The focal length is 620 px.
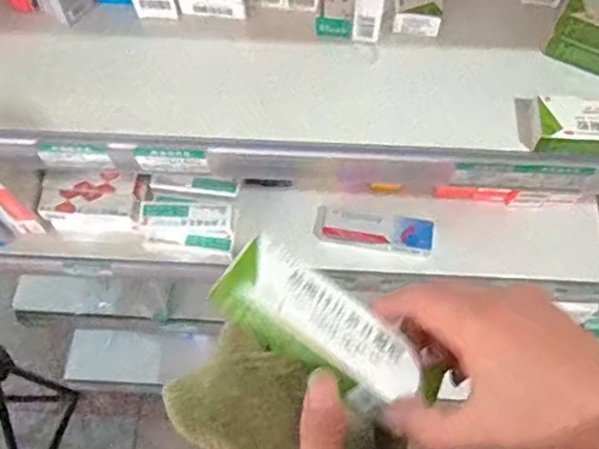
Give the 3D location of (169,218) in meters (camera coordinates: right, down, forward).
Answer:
(-0.157, -0.007, 0.766)

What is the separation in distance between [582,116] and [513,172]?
0.069 m

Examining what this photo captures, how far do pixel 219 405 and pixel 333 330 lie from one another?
73mm

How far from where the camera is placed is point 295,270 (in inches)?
13.88

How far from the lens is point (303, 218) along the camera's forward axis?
2.701 feet

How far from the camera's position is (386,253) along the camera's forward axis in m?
0.762

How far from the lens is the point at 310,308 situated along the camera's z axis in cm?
34.7

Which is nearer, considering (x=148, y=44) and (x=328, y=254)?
(x=148, y=44)

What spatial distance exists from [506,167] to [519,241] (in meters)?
0.338

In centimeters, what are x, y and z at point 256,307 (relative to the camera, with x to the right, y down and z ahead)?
(-2.3, 4.5, 33.7)

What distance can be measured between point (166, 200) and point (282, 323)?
485mm

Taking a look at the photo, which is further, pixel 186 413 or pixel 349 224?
pixel 349 224

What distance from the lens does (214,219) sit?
30.14 inches

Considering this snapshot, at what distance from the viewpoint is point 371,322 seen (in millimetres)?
358

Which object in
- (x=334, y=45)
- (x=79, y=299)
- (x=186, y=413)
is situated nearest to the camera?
(x=186, y=413)

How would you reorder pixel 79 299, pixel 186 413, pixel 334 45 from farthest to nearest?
pixel 79 299 → pixel 334 45 → pixel 186 413

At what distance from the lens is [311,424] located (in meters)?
0.316

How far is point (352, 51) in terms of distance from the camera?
553mm

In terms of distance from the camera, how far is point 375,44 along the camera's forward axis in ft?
1.813

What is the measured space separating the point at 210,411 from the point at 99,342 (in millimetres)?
1013

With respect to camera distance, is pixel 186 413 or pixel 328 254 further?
pixel 328 254

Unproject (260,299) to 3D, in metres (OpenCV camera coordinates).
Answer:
(-0.021, 0.040, 0.337)

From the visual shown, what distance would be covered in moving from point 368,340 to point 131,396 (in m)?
1.070
